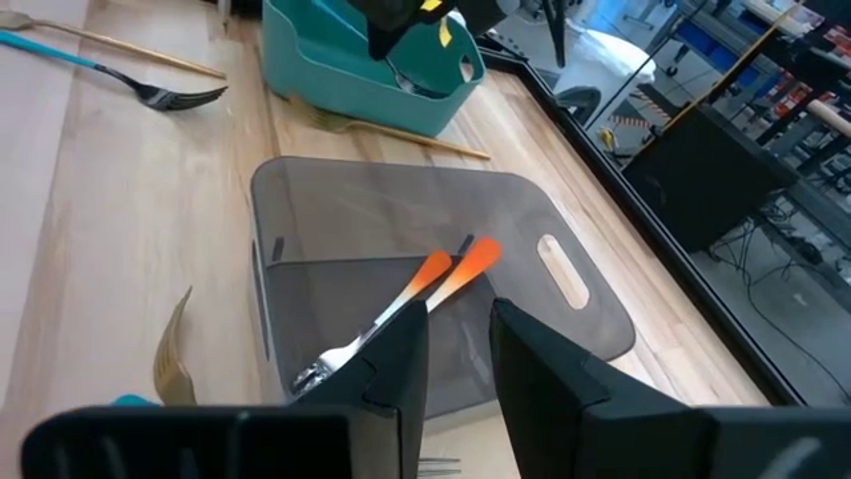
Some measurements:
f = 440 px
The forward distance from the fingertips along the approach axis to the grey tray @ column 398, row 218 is 20.6 centimeters.
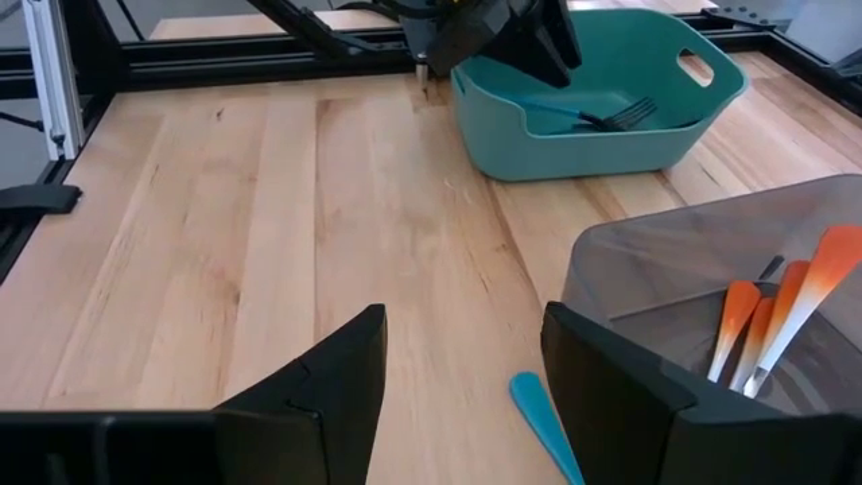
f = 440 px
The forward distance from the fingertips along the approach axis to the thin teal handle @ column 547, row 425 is 8.1 centimeters.
